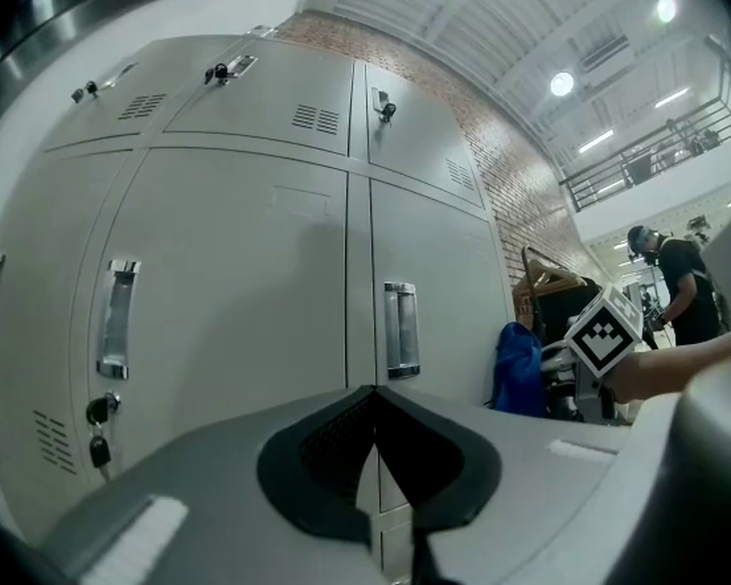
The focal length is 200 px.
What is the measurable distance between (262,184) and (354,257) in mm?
133

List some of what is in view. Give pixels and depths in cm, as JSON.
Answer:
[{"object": "cloth", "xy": [520, 371], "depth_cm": 22.0}]

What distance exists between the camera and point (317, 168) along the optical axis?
225 mm

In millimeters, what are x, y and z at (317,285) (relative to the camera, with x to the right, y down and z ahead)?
(-47, -7, 194)

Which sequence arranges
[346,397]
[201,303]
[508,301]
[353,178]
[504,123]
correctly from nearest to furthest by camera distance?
[346,397]
[201,303]
[353,178]
[508,301]
[504,123]

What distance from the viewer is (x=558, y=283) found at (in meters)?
0.833

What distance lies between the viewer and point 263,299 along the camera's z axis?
171mm

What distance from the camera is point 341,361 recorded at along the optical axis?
0.185m

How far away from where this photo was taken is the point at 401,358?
0.687 feet

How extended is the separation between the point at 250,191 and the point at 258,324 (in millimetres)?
142

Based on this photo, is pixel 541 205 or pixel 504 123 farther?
pixel 504 123

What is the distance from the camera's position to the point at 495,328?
0.931ft

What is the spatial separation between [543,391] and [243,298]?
367 mm

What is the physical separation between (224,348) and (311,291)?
93 millimetres

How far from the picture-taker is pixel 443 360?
23.1cm

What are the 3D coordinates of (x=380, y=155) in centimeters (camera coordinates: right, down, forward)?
(2.1, -21.4, 27.5)

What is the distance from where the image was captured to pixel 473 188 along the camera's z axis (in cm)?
36.8

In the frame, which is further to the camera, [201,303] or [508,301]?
[508,301]
